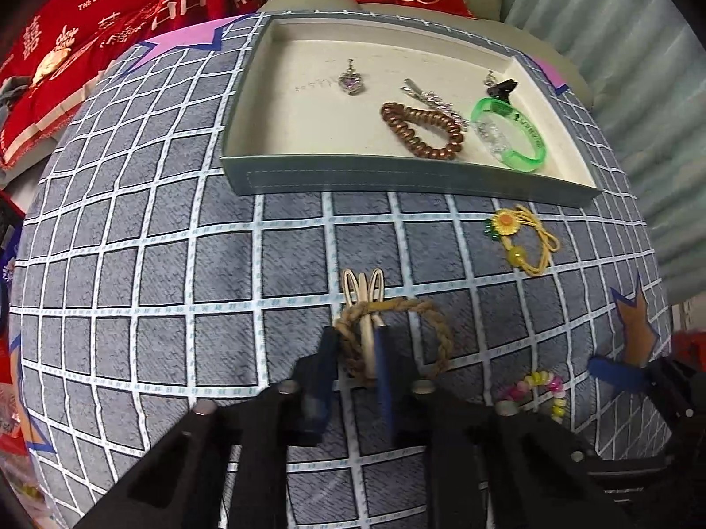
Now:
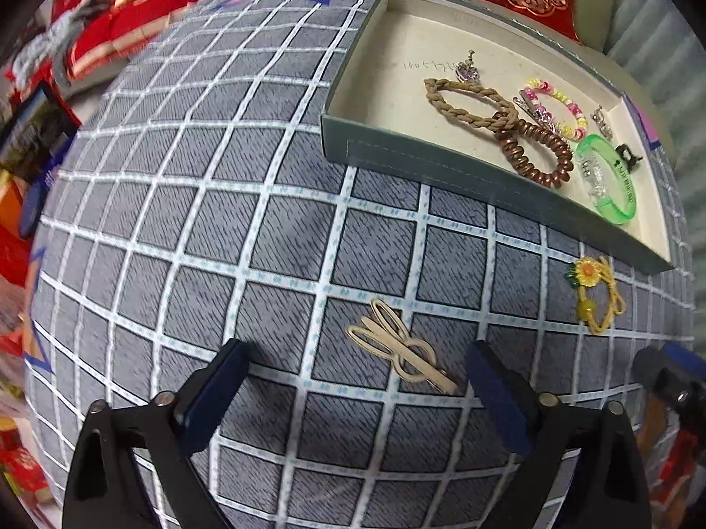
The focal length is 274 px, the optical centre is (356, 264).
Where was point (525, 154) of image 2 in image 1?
[417, 136]
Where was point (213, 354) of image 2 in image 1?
[181, 388]
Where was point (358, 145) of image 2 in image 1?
[257, 174]
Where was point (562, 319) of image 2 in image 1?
[493, 271]
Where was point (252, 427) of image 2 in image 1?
hidden
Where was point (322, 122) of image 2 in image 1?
[223, 163]
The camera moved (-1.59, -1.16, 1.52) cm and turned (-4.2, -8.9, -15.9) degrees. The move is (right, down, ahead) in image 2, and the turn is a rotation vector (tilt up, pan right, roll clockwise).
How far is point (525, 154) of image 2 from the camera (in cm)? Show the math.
Match in image 1: (417, 136)
Lens distortion: too large to triangulate
Depth by eye ≈ 13.6 cm
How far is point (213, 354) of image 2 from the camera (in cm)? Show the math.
Match in image 1: (181, 388)
Lens distortion: too large to triangulate
Depth by eye ≈ 10.8 cm
